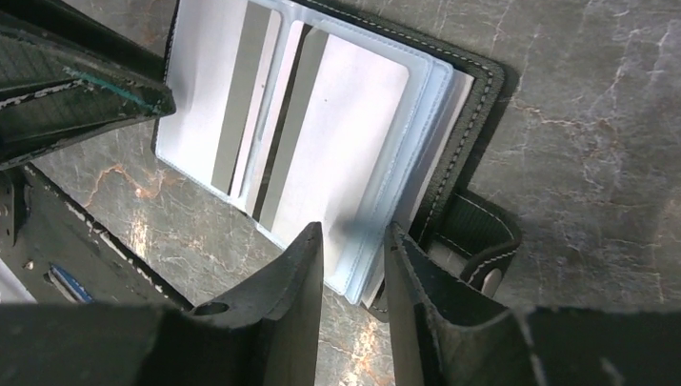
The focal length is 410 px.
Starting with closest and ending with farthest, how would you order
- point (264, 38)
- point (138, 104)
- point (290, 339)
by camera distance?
point (290, 339) → point (264, 38) → point (138, 104)

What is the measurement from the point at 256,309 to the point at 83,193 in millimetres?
281

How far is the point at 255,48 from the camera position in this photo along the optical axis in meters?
0.17

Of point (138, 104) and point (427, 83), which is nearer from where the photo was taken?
point (427, 83)

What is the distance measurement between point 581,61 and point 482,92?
0.03m

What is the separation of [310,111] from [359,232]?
0.161 ft

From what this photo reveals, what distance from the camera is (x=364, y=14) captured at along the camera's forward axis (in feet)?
0.49

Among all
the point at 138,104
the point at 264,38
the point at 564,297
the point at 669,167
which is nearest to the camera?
the point at 669,167

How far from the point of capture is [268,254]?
19.9 centimetres

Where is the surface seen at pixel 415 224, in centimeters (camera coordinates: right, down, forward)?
(2.6, 1.1, 14.2)

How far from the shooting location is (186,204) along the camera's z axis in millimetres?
231

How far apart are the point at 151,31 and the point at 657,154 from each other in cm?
23.4

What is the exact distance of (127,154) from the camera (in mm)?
258

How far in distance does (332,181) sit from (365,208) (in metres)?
0.02

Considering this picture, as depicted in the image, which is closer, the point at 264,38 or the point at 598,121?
the point at 598,121

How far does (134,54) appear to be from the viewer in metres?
0.20

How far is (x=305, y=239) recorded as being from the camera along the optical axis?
0.406ft

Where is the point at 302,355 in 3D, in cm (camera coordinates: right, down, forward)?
(-0.8, 3.4, 8.7)

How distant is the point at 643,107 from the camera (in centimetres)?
10.6

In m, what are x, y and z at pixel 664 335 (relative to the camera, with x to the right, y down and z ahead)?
(0.026, 0.011, 0.032)

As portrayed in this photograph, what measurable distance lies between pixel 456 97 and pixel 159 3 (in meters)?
0.17

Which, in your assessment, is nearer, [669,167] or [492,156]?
[669,167]

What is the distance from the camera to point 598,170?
11.4 centimetres
